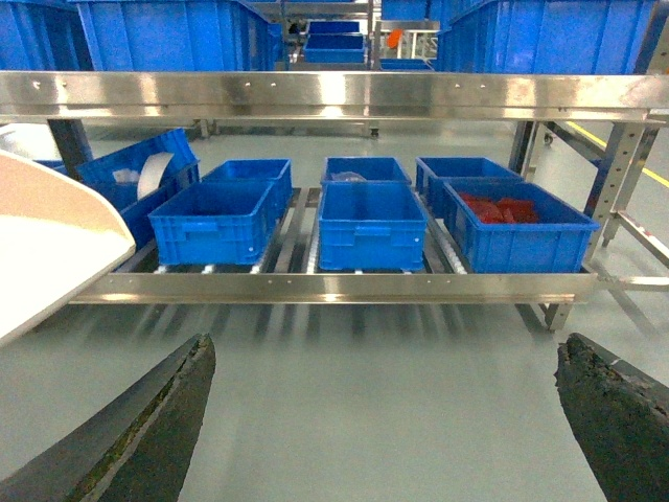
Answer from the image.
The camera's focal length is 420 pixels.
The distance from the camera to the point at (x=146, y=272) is 118.4 centimeters.
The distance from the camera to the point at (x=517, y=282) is 122.6 centimeters.
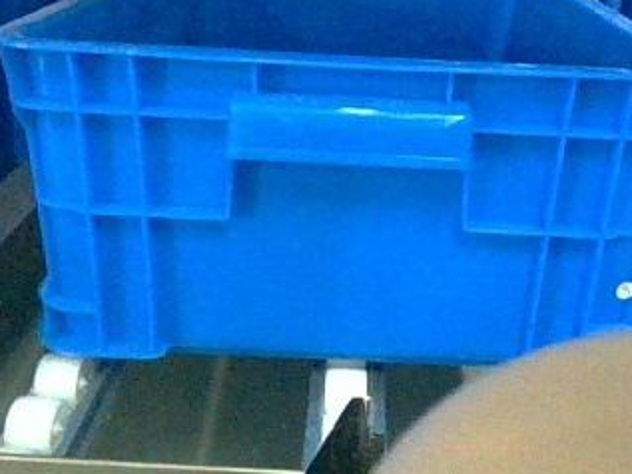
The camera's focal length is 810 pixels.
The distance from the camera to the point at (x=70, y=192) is 36.8 centimeters.
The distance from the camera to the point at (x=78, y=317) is 40.0 centimeters.
